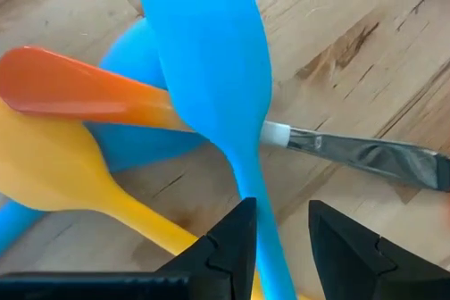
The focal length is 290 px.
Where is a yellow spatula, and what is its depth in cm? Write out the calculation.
Pixel: (33, 154)
Edge pixels: (41, 209), (90, 134)
Size in pixels = √((90 - 41)² + (209 - 134)²) = 90 px
Real size ≈ 3.3 cm
Distance from the camera = focal length × real size / size in pixels = 290 × 3.3 / 90 = 10.6 cm
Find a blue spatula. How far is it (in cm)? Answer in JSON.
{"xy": [210, 32], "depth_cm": 9.8}
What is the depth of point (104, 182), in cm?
10.9
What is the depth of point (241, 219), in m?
0.09
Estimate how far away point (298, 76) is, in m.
0.14
